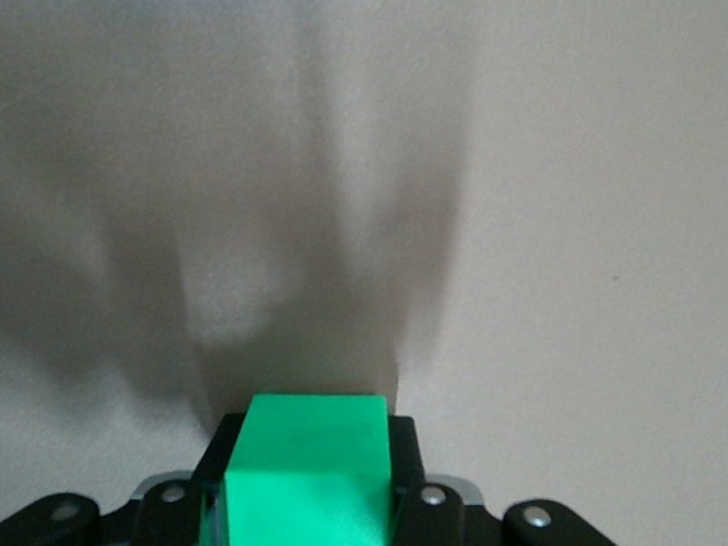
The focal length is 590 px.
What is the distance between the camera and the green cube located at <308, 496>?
~12.1 centimetres.
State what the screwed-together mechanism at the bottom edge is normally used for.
Gripping and holding objects
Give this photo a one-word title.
Cube
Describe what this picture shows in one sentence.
A bright green block sits between the black jaws of a gripper, in front of a plain pale surface with soft shadows.
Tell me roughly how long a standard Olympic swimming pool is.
A standard Olympic swimming pool is 50 metres long.
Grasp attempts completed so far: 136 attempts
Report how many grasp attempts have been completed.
136 attempts
